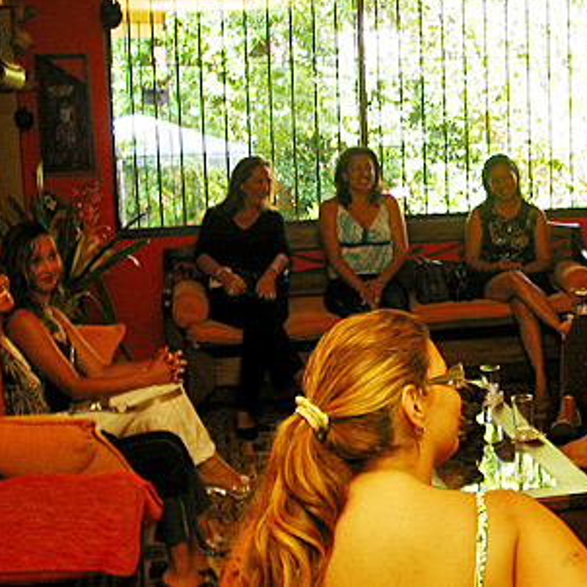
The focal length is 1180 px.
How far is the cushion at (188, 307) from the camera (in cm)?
593.8
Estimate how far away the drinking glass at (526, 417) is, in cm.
388.5
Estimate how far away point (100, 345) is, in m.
4.504
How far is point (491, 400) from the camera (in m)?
3.861
